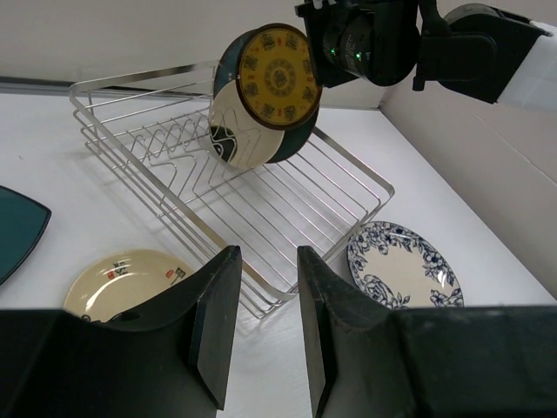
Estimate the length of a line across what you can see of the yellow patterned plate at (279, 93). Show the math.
Actual span ≈ 14.8 cm
Opposite edges: (261, 27), (291, 128)
Apparent span = √((291 - 261)² + (128 - 27)²) = 105 px
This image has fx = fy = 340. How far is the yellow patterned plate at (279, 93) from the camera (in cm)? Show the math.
Depth = focal length · actual span / apparent span = 340 · 14.8 / 105 = 47.9 cm
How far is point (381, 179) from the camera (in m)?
0.554
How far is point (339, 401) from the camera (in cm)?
6.6
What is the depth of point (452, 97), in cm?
86.0
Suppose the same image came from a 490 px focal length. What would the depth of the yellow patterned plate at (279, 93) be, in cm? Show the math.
Depth = focal length · actual span / apparent span = 490 · 14.8 / 105 = 69.1 cm
